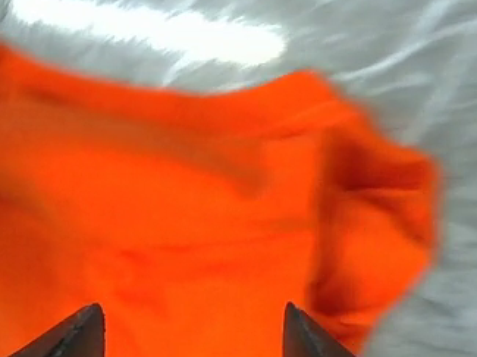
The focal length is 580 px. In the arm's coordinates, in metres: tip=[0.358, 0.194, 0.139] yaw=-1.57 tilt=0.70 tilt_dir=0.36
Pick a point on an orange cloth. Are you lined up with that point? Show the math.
Orange cloth: at (191, 213)
Spot straight below the gripper: (262, 247)
Offset right in the picture ≈ -0.023 m
Offset up in the picture ≈ 0.016 m
Picture right, in the arm's axes = (cos(yaw), sin(yaw)) = (cos(-1.57), sin(-1.57)) = (0.001, -1.000)
Picture up, in the arm's axes = (-sin(yaw), cos(yaw)) = (1.000, 0.001)
Move = offset right × picture right + offset up × picture up = -0.023 × (0.001, -1.000) + 0.016 × (1.000, 0.001) = (0.016, 0.023) m
Goal = tip + move = (0.358, 0.194) + (0.016, 0.023) = (0.374, 0.217) m
Length of the move = √(0.016² + 0.023²) = 0.028 m
Lined up (within 0.02 m)? 0.028 ≥ 0.02, so no
